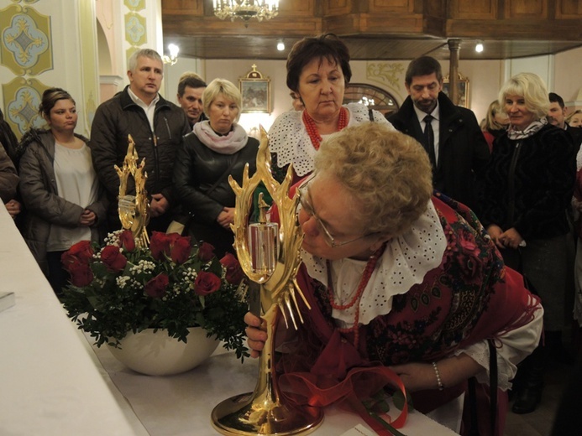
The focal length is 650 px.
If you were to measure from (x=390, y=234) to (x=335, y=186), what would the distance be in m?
0.18

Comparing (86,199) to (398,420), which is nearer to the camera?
(398,420)

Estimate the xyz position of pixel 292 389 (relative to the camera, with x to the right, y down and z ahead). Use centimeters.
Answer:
(0, 38, 144)

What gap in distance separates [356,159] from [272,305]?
1.12 ft

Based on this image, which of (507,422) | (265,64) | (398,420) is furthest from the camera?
(265,64)

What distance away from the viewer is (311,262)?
4.97 feet

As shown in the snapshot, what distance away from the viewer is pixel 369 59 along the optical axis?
13.6m

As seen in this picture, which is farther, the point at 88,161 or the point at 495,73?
the point at 495,73

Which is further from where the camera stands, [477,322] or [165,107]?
[165,107]

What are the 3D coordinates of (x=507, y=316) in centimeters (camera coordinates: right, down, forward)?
(55, 25, 164)

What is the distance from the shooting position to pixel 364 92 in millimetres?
13836

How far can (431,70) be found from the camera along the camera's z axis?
3.62 m

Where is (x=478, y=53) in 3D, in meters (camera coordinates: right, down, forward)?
(3.79, -3.34, 13.06)

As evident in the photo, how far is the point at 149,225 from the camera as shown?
145 inches

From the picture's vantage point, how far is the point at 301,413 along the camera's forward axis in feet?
4.35

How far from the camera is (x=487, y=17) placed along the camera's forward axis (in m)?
10.6

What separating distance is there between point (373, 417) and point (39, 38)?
3.71 metres

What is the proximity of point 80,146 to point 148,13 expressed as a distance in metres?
3.91

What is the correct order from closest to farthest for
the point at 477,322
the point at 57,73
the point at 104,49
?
1. the point at 477,322
2. the point at 57,73
3. the point at 104,49

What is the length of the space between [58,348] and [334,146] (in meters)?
0.71

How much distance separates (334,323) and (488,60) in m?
13.4

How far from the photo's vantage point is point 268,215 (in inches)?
50.3

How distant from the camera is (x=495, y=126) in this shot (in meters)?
4.67
